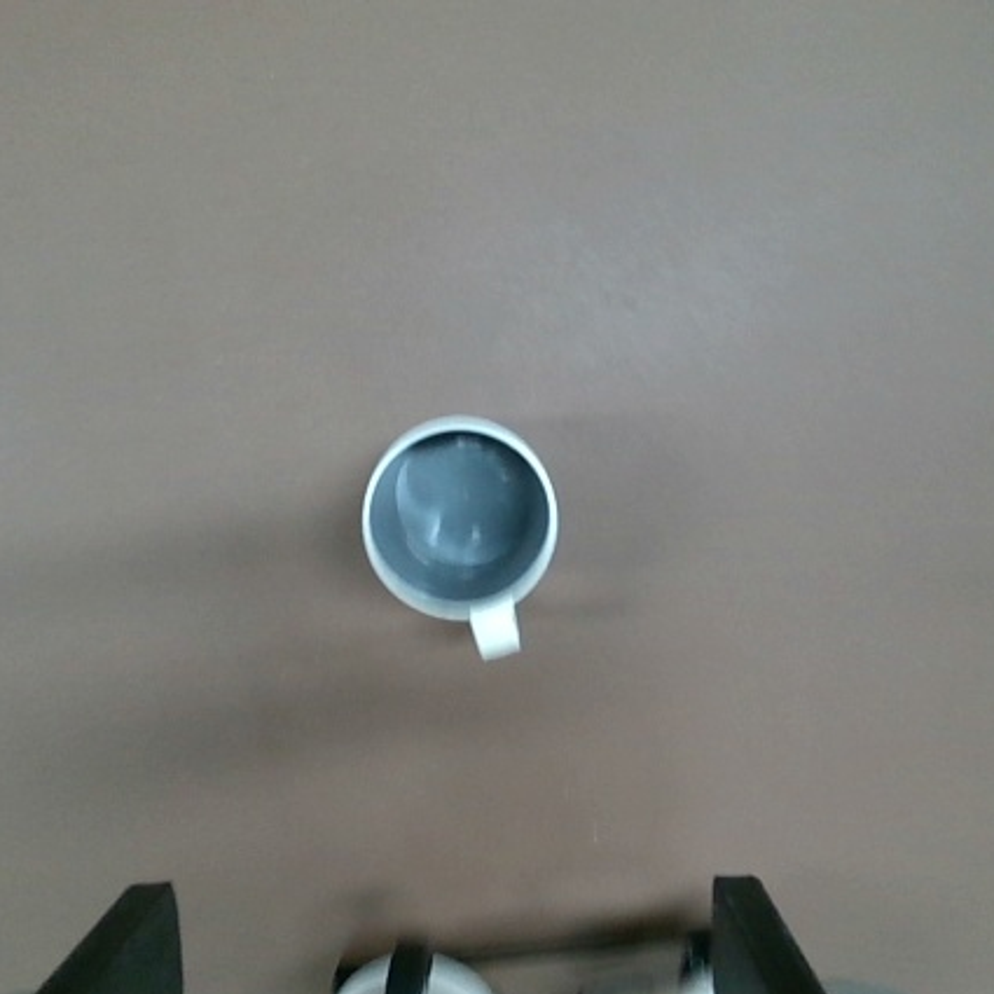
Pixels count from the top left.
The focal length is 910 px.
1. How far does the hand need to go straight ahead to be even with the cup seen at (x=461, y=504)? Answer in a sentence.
The cup seen at (x=461, y=504) lies ahead of the gripper tips, along the gripper axis, by 309 mm.
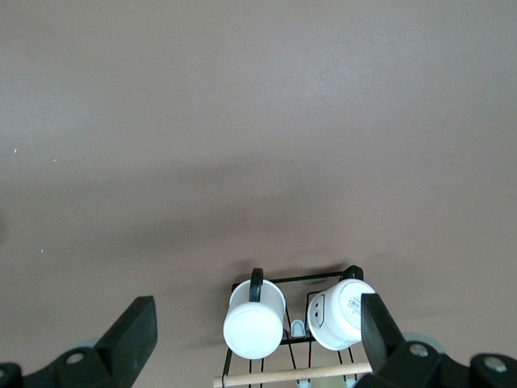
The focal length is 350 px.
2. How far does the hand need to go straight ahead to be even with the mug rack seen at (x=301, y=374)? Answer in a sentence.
The mug rack lies ahead of the gripper tips, along the gripper axis, by 324 mm.
